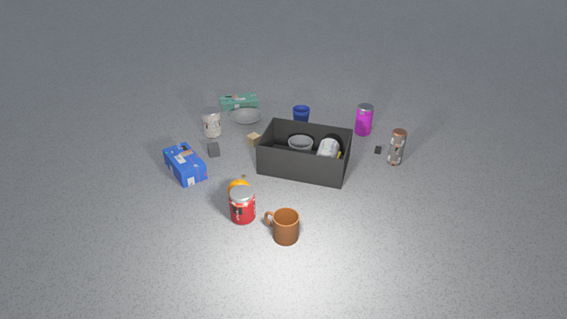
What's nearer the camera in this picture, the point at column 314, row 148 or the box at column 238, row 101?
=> the point at column 314, row 148
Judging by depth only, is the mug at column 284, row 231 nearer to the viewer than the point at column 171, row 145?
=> yep
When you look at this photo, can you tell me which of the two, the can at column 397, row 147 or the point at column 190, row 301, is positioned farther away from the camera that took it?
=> the can at column 397, row 147
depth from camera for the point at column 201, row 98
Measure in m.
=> 1.9 m
